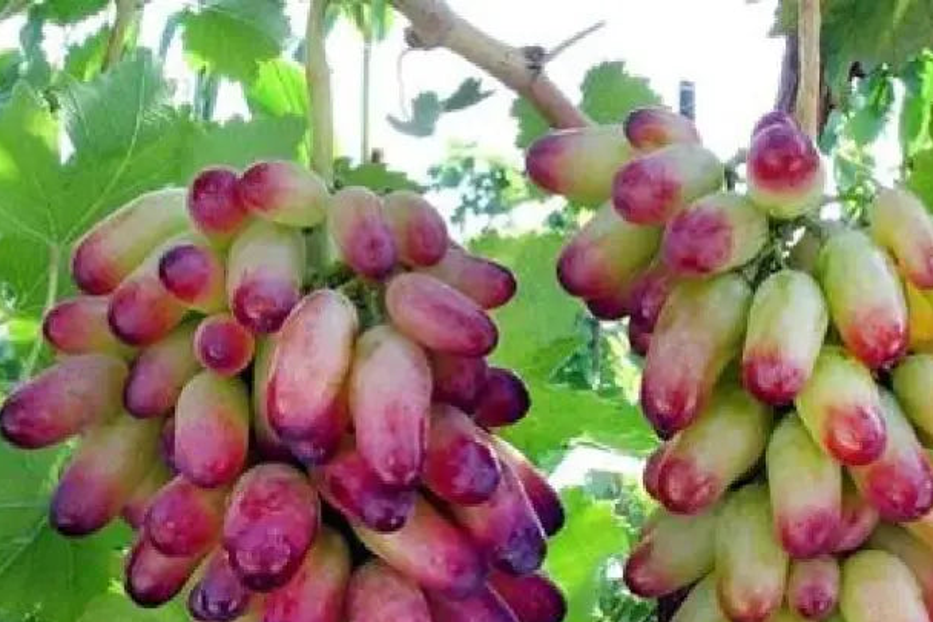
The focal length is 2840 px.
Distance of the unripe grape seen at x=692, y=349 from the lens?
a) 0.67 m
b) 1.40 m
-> a)
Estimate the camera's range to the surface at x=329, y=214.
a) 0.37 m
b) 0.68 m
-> b)
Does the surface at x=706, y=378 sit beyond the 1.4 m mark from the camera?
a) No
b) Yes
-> a)
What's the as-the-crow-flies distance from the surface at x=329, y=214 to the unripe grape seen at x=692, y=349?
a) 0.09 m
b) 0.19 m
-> a)
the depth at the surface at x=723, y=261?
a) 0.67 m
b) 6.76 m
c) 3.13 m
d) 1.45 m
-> a)
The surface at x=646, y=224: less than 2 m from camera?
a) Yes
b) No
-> a)
